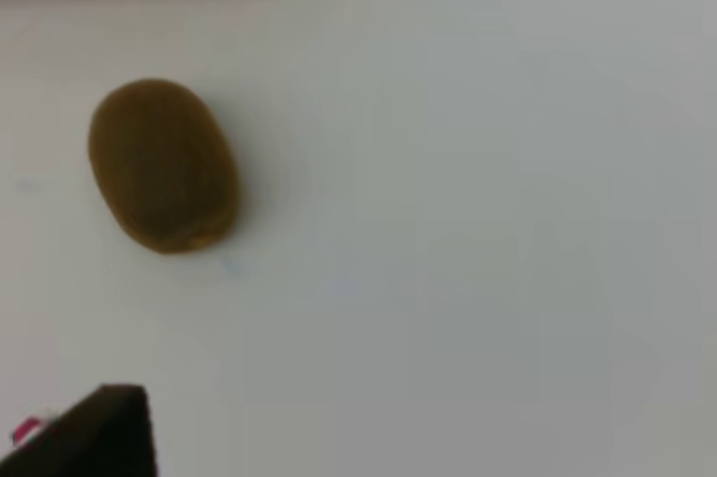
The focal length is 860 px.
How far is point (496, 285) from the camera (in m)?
0.367
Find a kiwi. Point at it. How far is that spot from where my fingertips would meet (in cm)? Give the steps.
Where the fingertips would meet: pixel (457, 424), depth ≈ 12.0 cm
Kiwi: pixel (163, 163), depth ≈ 34.4 cm
Ahead = object depth - fingertip depth = 34.4 - 12.0 = 22.4 cm
Right of the fingertips ≈ -10.8 cm
Down from the fingertips ≈ -4.6 cm
Straight-line distance = sqrt(ahead^2 + right^2 + down^2) = sqrt(22.4^2 + (-10.8)^2 + (-4.6)^2) = 25.3 cm
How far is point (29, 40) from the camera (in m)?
0.415
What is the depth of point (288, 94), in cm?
40.5
